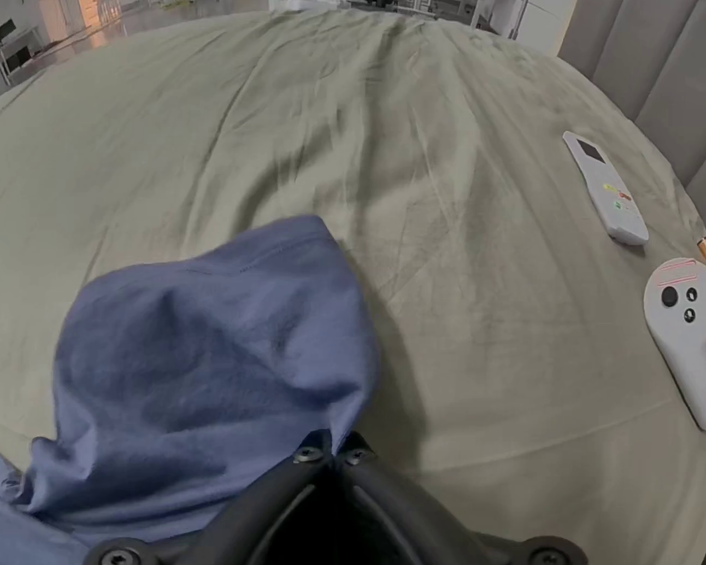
Identify the one closer to the camera: pixel (82,234) or pixel (527,442).
Pixel (527,442) is nearer the lens.
distance camera pixel (93,293)
[cm]
About 12.2 centimetres from the camera.
Is it pixel (368,386) or pixel (233,294) that's closer to the camera?
Pixel (368,386) is nearer the lens.
